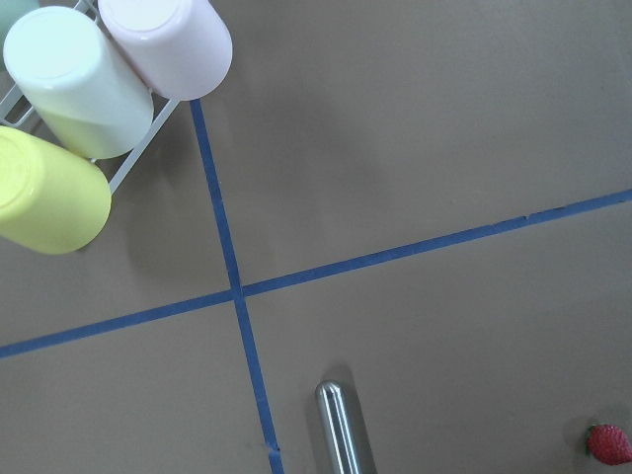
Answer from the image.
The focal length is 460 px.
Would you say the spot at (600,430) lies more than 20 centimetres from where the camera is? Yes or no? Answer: Yes
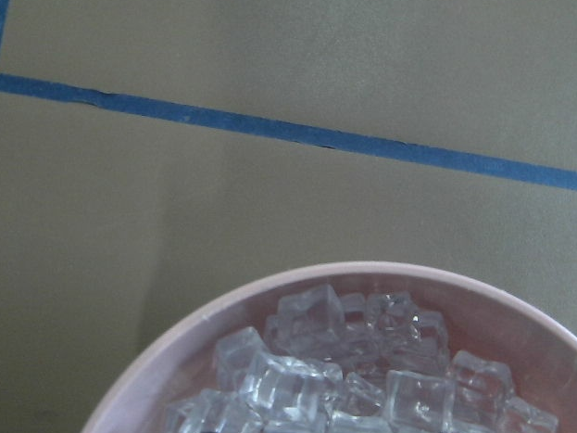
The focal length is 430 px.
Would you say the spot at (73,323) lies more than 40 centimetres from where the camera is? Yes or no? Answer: No
